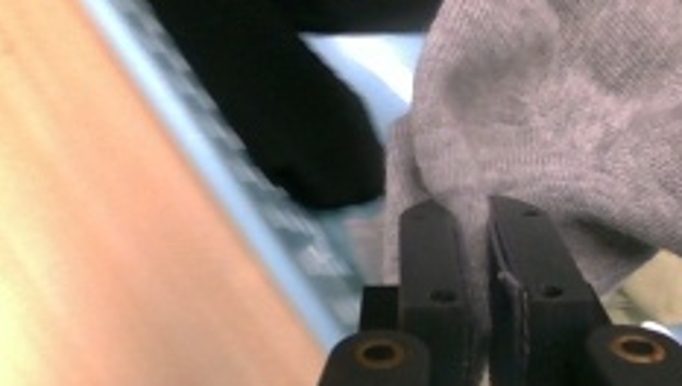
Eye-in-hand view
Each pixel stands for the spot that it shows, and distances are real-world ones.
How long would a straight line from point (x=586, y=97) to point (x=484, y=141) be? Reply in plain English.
The segment joining point (x=586, y=97) and point (x=484, y=141) has a length of 0.027 meters.
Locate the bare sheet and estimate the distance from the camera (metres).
The camera can't see the bare sheet from here.
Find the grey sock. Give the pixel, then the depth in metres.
(x=589, y=141), 0.137 meters
